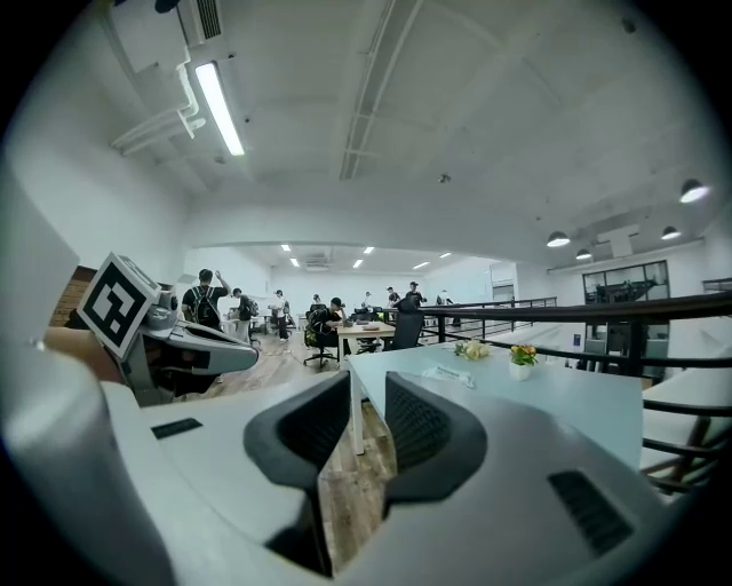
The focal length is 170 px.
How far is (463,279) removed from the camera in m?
5.26

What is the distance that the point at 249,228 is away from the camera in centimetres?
246.3

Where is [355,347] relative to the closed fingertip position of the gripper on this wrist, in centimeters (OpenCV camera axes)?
(-24.7, 112.0, 322.3)

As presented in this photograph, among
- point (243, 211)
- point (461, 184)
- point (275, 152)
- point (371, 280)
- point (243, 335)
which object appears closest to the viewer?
point (275, 152)

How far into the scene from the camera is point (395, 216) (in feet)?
9.93

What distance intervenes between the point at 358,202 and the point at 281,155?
1.50 metres

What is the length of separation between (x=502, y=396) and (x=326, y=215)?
3.05m

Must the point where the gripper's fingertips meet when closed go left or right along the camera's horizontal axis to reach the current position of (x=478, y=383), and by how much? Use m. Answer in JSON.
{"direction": "right", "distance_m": 0.424}

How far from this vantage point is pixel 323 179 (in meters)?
2.75

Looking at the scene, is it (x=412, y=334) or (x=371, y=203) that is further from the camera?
(x=371, y=203)

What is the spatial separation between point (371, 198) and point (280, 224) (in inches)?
64.75

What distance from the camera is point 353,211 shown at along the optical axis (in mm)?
2863

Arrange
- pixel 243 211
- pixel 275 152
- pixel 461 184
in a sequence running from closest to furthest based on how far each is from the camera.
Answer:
pixel 275 152 < pixel 243 211 < pixel 461 184

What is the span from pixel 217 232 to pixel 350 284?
160.44 inches

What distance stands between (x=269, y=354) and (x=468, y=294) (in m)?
5.71

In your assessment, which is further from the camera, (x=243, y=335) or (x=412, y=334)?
(x=243, y=335)

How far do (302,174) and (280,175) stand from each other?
15.77 inches

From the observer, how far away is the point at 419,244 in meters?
3.15

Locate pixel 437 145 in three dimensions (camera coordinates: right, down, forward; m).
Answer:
(1.101, -2.259, 2.157)

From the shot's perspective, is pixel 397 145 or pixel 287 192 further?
pixel 287 192

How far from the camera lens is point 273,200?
2.57 meters

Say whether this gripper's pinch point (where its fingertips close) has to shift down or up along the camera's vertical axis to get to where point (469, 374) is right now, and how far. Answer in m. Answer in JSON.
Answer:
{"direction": "down", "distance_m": 0.280}

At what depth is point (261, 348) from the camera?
3.75 m

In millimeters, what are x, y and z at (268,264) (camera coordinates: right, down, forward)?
(-3531, -840, 5588)

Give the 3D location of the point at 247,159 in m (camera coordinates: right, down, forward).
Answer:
(-1.916, -2.057, 2.030)

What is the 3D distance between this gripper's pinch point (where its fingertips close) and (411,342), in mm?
1621

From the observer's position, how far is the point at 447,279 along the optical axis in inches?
215.07
